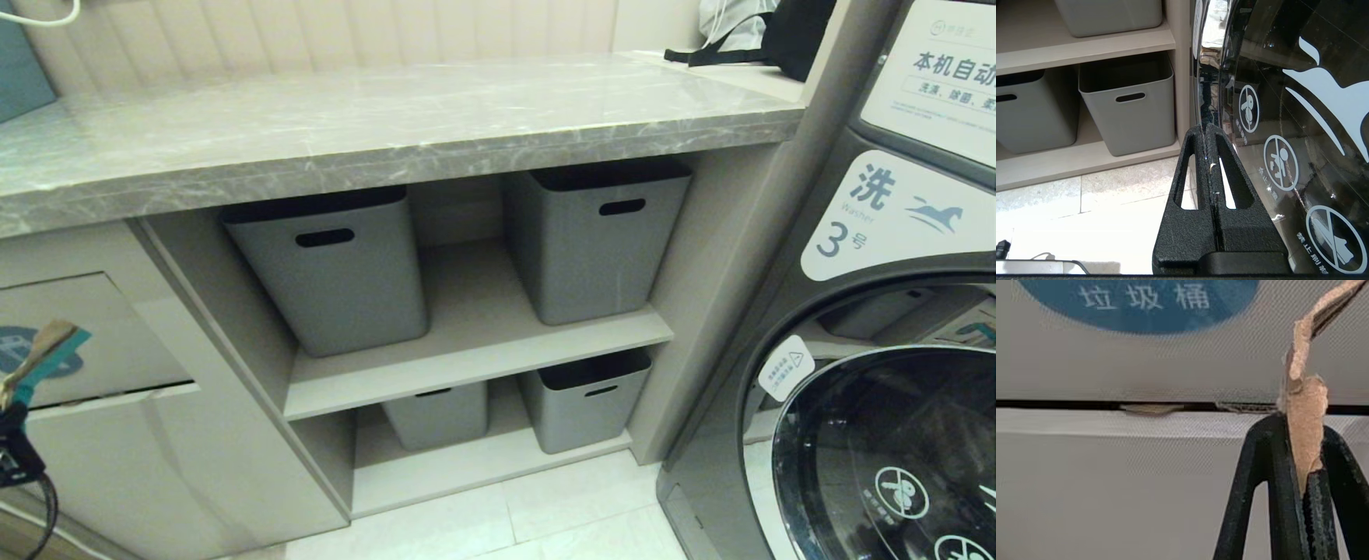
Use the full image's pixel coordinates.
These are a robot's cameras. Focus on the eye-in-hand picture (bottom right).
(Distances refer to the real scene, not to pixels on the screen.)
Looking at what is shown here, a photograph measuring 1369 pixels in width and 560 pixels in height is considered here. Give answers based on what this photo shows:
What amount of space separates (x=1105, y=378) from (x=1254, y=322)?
81mm

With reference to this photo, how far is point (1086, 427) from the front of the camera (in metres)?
0.299

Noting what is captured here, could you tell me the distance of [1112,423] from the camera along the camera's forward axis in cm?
29.7

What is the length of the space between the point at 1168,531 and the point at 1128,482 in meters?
0.054

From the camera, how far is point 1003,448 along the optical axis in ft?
1.048

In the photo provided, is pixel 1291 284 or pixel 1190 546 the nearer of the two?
pixel 1291 284

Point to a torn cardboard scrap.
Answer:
(1308, 408)

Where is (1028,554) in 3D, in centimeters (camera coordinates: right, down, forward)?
(-10.6, 9.3, 41.7)

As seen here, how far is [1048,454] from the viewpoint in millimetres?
317

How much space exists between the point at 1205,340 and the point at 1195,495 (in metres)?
0.106

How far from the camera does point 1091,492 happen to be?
0.339 metres

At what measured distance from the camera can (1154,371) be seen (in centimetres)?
26.9

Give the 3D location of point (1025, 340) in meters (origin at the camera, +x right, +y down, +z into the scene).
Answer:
(-0.067, -0.034, 0.265)

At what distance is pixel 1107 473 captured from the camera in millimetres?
320

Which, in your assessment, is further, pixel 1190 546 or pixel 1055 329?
pixel 1190 546

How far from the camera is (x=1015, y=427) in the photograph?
0.308m

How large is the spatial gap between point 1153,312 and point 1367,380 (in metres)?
0.094

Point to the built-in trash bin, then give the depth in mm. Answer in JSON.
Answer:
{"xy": [1224, 362], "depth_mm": 257}
